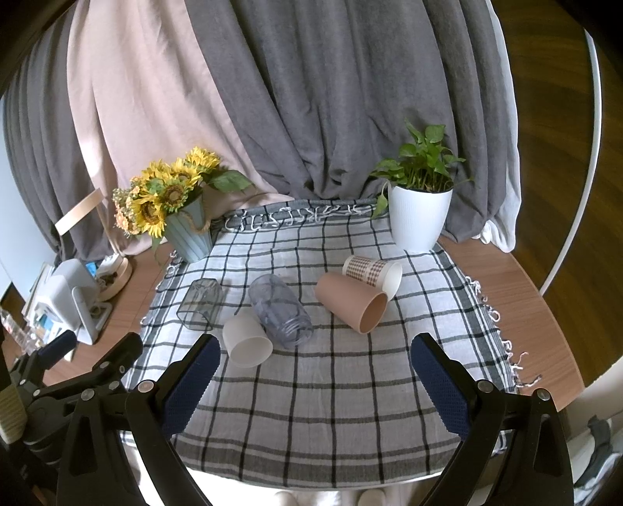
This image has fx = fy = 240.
1. Straight-line distance, the checked cloth at (331, 393) to the white cup at (247, 339)? In centimeters, please. Just the number.
14
2. the camera and the tan cup at (352, 302) less than 70 centimeters apart? (Y/N)
Y
3. Which one is farther, camera-wise: the white plant pot at (418, 222) or the sunflower pot at (190, 238)?
sunflower pot
